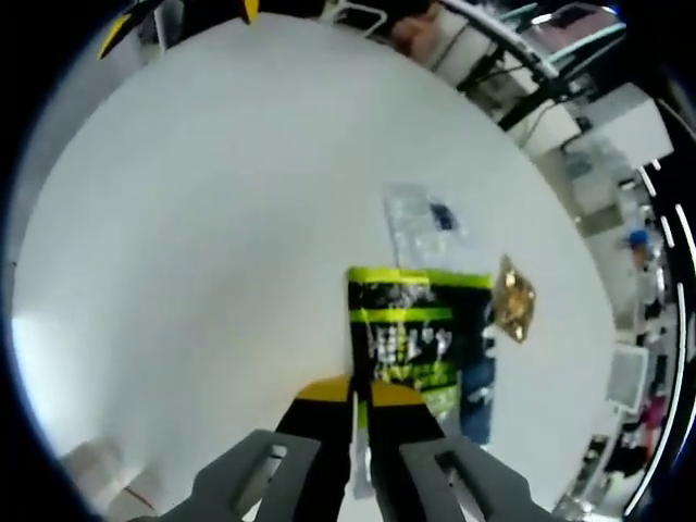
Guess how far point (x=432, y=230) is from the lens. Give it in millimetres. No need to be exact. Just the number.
157
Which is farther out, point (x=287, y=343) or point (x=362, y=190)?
point (x=362, y=190)
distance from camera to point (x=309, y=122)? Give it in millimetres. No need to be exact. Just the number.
144
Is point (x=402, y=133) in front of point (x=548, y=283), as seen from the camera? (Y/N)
Y
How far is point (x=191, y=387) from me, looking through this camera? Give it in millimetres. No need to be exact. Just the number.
91
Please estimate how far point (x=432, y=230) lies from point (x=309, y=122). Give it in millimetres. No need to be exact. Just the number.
122
